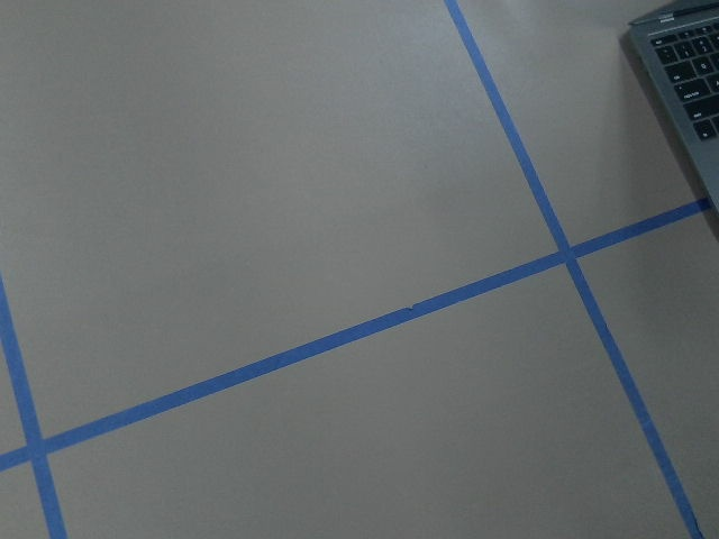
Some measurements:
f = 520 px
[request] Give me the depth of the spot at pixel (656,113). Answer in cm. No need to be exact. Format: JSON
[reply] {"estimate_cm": 45}
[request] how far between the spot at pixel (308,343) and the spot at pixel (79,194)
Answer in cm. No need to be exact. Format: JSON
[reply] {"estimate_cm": 20}
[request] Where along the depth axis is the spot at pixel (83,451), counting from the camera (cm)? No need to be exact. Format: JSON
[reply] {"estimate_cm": 35}
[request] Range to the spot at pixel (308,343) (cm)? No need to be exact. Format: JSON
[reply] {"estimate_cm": 38}
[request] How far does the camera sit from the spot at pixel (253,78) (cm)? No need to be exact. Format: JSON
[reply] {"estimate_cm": 42}
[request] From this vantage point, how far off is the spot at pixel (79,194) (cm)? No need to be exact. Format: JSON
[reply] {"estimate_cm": 38}
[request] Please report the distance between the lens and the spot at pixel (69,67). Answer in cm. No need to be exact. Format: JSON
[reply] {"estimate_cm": 41}
